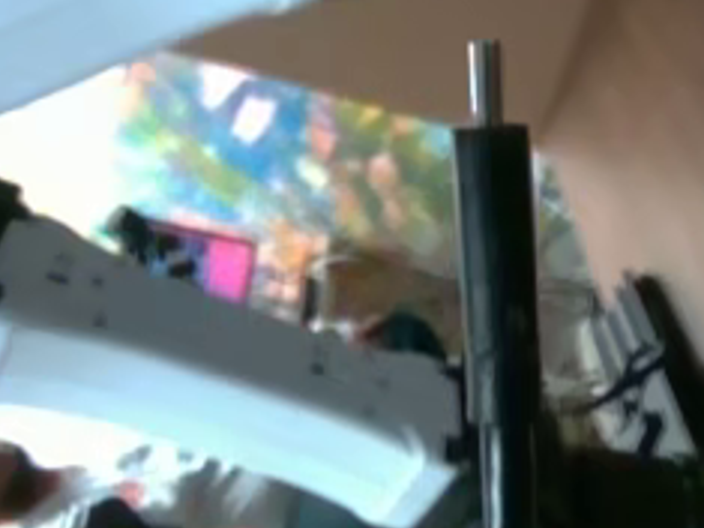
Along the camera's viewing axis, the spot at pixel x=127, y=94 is 290 cm out.
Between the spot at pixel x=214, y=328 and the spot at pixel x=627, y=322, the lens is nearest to the spot at pixel x=214, y=328.
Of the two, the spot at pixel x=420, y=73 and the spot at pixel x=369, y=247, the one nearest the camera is the spot at pixel x=420, y=73.
